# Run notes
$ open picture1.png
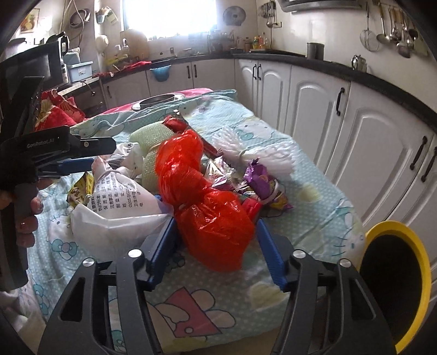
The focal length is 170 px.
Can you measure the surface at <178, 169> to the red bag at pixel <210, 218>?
0.048 m

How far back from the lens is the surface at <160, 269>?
0.075 m

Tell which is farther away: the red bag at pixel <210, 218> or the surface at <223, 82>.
the surface at <223, 82>

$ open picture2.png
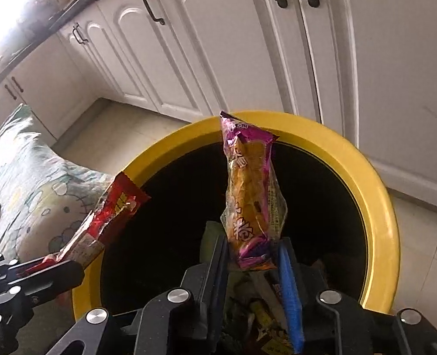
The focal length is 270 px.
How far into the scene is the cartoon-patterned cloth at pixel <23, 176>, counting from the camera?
0.289 m

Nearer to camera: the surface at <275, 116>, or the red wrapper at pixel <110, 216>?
the red wrapper at pixel <110, 216>

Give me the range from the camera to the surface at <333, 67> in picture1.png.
0.443 m

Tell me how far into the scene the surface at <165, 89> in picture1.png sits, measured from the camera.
1.322 m

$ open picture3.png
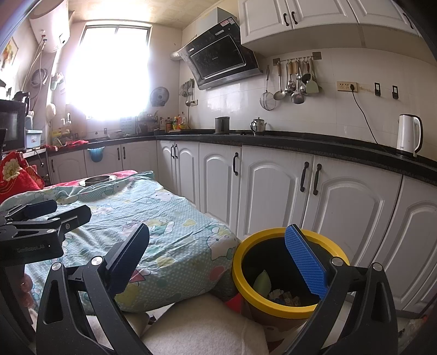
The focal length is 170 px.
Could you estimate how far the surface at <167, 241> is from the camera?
0.297 m

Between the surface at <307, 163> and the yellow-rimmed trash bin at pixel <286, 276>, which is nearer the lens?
the yellow-rimmed trash bin at pixel <286, 276>

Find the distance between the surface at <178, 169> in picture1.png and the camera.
0.132 m

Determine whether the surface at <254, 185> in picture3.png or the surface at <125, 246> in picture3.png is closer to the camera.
the surface at <125, 246> in picture3.png

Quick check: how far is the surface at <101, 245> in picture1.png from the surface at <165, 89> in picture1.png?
1.551 m

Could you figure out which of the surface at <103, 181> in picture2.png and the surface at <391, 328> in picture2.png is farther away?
the surface at <103, 181> in picture2.png

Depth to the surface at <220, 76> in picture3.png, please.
1.492 m

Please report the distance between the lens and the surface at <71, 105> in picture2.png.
1.572 m

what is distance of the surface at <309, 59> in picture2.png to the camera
0.455 m

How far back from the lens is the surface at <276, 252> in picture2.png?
0.116 m

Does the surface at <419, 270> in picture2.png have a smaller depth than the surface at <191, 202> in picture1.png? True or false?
false

